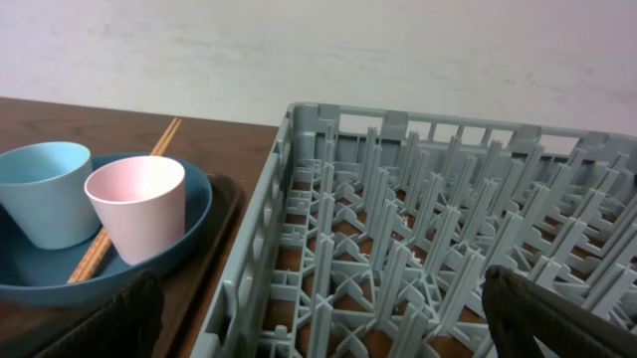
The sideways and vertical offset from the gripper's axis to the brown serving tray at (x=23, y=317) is 23cm left and 13cm down.
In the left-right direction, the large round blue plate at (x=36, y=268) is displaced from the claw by 25cm left.
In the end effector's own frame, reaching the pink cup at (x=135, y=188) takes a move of 17cm left, 6cm down and 20cm forward.
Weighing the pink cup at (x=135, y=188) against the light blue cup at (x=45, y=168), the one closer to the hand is the pink cup.
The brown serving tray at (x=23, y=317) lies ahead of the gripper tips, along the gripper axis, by 11cm.
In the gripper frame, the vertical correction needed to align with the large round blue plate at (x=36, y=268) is 12cm down.
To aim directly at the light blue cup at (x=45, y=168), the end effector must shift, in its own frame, down.
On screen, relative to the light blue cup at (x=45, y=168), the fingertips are lower.
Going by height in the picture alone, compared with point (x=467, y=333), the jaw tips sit higher.
